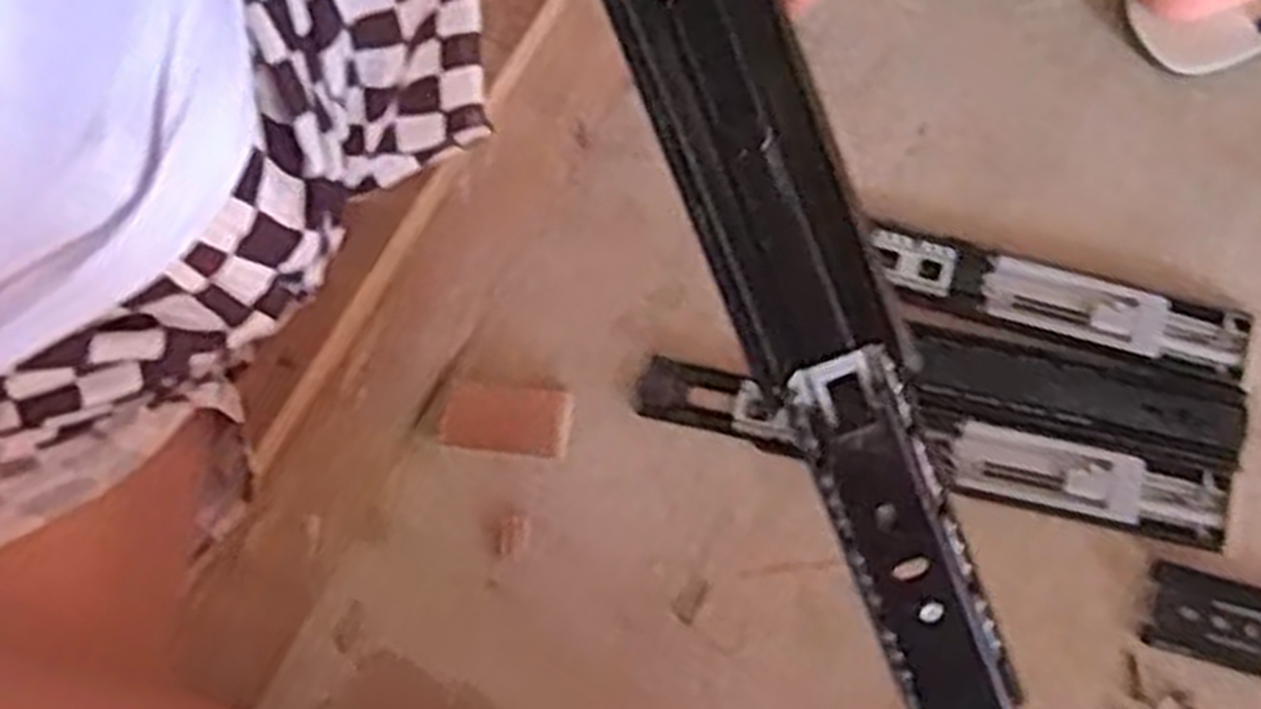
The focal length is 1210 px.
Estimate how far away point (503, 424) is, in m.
0.653
